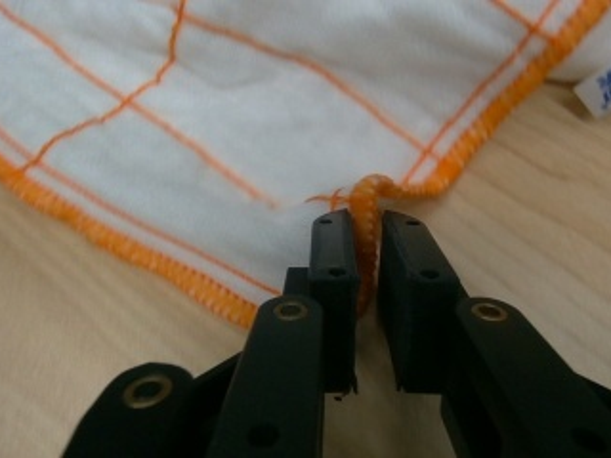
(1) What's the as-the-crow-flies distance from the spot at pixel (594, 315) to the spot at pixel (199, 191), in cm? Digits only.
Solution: 11.5
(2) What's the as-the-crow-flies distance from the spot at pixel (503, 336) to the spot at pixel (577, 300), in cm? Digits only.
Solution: 6.7
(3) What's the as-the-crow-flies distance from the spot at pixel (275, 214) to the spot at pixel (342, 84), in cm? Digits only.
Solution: 5.7
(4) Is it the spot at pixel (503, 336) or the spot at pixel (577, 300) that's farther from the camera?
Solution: spot at pixel (577, 300)
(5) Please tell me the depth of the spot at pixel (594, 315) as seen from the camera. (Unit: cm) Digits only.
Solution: 10.9
